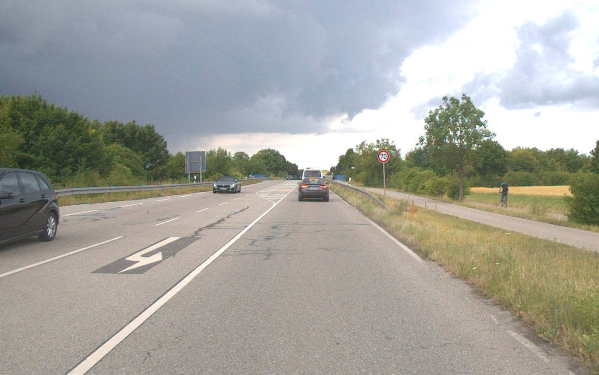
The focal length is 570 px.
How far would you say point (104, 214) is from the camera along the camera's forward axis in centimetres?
2147

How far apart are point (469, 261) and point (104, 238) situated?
342 inches

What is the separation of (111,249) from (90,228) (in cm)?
459

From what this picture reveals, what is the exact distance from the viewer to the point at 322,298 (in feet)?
23.7

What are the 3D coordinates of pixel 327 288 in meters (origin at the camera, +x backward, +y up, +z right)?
(-7.84, -1.32, 0.39)

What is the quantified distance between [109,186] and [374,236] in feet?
90.5

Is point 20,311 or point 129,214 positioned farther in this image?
point 129,214

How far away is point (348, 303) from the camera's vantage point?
6.89 m

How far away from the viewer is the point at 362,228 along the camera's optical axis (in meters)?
16.4

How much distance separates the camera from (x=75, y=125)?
43649mm

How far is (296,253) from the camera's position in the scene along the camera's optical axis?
37.0 feet

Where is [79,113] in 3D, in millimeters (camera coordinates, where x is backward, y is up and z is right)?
(-43795, 5374, -16741)

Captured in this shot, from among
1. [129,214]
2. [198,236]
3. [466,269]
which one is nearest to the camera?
[466,269]

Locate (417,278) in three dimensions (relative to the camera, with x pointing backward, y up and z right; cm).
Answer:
(-865, -132, 181)

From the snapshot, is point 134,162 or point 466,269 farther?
point 134,162

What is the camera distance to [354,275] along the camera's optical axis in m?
8.88

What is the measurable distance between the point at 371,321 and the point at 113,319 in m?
2.72

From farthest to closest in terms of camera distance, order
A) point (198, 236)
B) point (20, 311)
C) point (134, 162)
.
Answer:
point (134, 162) → point (198, 236) → point (20, 311)

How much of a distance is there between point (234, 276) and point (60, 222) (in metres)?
6.43

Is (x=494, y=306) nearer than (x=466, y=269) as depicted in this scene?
Yes

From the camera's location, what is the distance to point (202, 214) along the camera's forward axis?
72.5ft

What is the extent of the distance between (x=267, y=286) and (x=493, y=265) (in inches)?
131

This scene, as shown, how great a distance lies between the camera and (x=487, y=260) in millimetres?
8873
